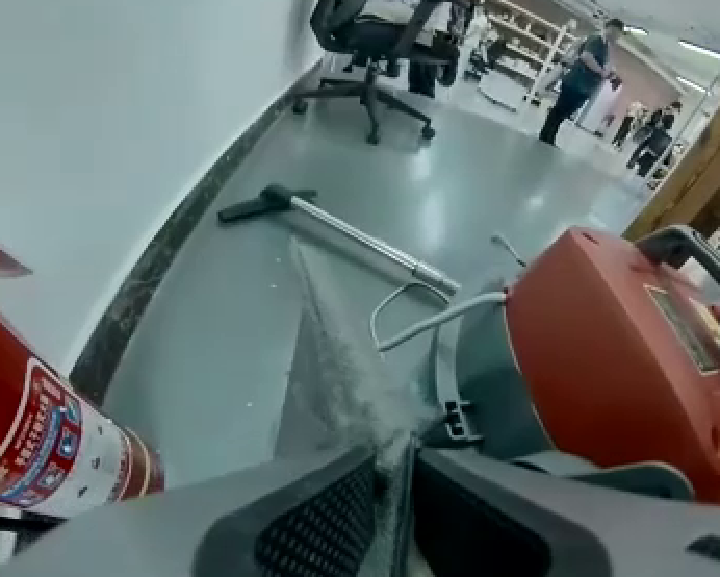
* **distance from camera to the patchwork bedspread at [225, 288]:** not in frame
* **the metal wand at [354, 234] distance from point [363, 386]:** 614 mm
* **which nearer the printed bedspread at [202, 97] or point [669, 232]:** printed bedspread not found
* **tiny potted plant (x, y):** no tiny potted plant in view
